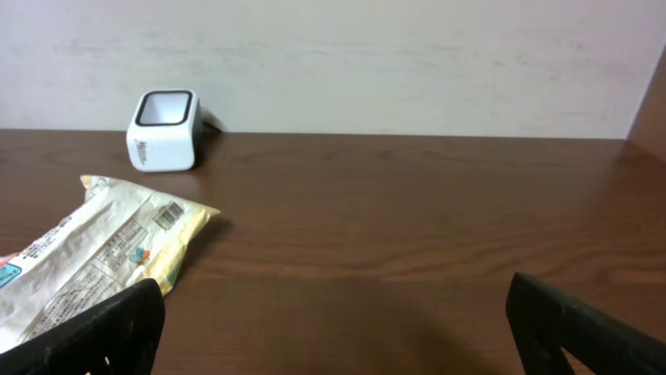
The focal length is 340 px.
Depth comparison of the point at (548, 281) and the point at (278, 150): the farther is the point at (278, 150).
distance from the point at (19, 165) to the point at (278, 150) is roughly 15.0 in
The picture puts the point at (19, 165) at a depth of 19.4 in.
The range from the camera to the point at (54, 308) is 9.5 in.
Measured from the camera, the point at (174, 294) is 11.6 in away.
The point at (401, 336) and the point at (548, 281) sit about 6.1 in from each other.
